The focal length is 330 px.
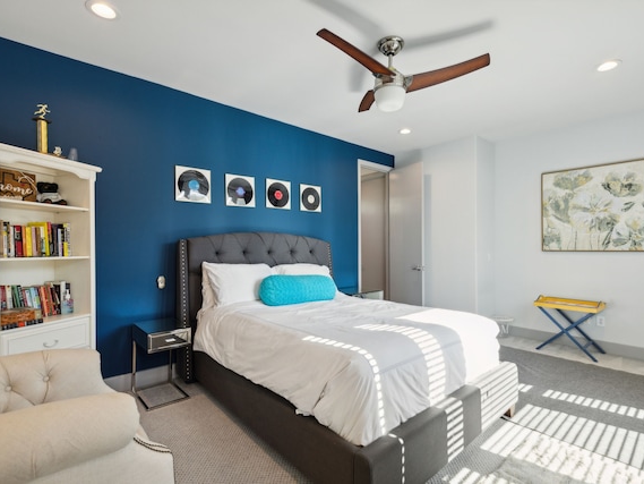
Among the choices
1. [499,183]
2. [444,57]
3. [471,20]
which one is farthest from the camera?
[499,183]

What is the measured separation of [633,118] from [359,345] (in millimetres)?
4109

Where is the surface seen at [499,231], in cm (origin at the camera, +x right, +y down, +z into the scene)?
(247, -14, 450)

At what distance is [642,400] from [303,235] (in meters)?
3.39

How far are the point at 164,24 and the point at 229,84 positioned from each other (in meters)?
0.82

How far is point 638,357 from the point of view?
11.2 feet

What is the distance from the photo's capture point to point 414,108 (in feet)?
11.0

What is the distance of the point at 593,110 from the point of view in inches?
135

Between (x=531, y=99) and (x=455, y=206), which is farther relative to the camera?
(x=455, y=206)

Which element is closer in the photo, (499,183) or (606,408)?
(606,408)

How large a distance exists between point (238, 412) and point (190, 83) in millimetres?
2697

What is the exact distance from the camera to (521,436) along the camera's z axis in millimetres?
2037

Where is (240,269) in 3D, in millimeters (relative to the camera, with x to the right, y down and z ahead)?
(-736, 247, 3035)

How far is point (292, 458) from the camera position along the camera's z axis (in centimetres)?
171

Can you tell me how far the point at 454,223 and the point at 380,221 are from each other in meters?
1.53

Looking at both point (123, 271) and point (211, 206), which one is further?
point (211, 206)

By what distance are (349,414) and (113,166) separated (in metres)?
2.64

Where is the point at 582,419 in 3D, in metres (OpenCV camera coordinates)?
(1.80, 1.23, 2.23)

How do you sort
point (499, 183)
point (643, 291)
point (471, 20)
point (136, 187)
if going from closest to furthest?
point (471, 20) < point (136, 187) < point (643, 291) < point (499, 183)

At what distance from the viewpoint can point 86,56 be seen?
2.55 metres

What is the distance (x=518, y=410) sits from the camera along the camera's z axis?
2.36m

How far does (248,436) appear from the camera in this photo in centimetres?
214

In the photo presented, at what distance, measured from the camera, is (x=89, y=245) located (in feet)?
7.82
